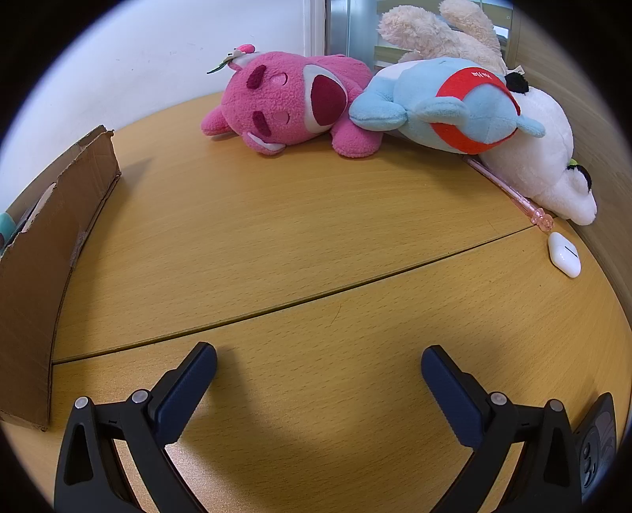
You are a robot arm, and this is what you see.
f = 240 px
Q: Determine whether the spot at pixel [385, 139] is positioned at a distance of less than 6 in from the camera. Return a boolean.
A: False
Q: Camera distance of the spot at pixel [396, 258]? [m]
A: 0.184 m, roughly.
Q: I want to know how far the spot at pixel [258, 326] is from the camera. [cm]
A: That's 15.0 cm.
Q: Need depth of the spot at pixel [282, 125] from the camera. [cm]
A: About 23.4 cm from the camera.
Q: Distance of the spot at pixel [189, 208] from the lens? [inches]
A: I'd say 8.5 in.
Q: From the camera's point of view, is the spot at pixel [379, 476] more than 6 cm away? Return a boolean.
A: True
